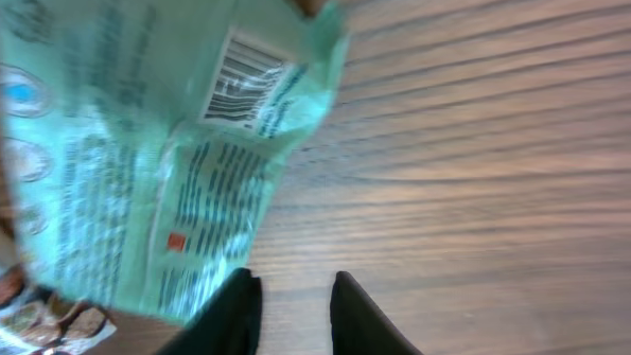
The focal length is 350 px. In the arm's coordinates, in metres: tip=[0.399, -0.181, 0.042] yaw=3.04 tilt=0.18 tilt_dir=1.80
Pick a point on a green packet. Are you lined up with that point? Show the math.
Green packet: pixel (168, 70)
Spot straight below the gripper: (284, 186)
Gap right in the image: about -0.027 m
Gap up in the image: about 0.055 m
Image right, in the arm's axes = (cos(yaw), sin(yaw)) = (cos(3.04), sin(3.04)) = (-0.995, 0.101)
Image up, in the arm's axes = (-sin(yaw), cos(yaw)) = (-0.101, -0.995)
Move = gap right * image right + gap up * image up = -0.027 * (-0.995, 0.101) + 0.055 * (-0.101, -0.995) = (0.021, -0.057) m
Target = tip + move = (0.399, -0.181) + (0.021, -0.057) = (0.420, -0.238) m
Length of the move = sqrt(0.021^2 + (-0.057)^2) = 0.061 m
Lined up (within 0.02 m)? 0.061 >= 0.02, so no
